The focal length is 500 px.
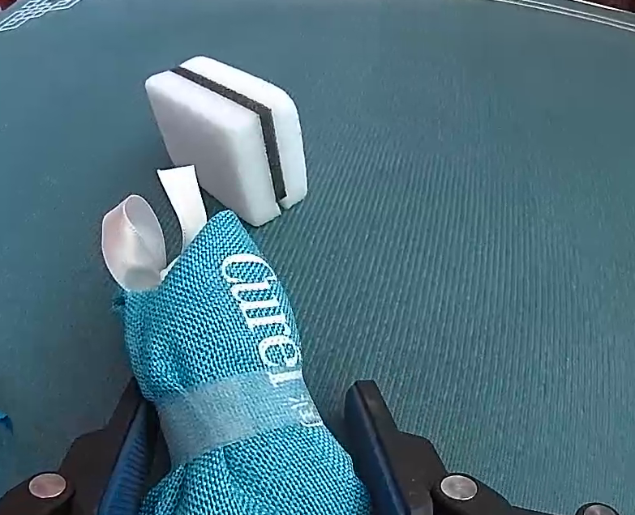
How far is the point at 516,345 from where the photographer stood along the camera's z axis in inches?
5.69

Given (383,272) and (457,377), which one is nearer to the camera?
(457,377)

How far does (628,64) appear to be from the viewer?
271 mm

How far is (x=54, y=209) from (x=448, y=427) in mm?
176

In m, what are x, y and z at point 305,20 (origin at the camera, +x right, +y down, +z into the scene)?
(-0.004, -0.157, 0.306)

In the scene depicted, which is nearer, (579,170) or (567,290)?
(567,290)

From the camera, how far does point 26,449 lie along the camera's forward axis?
12.3 cm

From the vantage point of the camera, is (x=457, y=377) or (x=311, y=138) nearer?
(x=457, y=377)

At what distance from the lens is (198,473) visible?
0.281 feet

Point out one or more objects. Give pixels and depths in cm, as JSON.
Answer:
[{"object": "teal cloth pouch", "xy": [250, 506], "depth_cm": 8.2}]

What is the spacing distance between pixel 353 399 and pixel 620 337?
0.324 ft

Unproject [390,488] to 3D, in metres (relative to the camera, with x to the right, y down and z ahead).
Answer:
(0.014, 0.041, 0.082)

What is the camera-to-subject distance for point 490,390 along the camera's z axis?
135 millimetres

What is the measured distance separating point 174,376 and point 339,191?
112mm

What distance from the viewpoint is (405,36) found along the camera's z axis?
11.27 inches

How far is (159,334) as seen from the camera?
104 millimetres

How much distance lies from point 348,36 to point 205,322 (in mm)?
241

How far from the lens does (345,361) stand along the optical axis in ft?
0.471
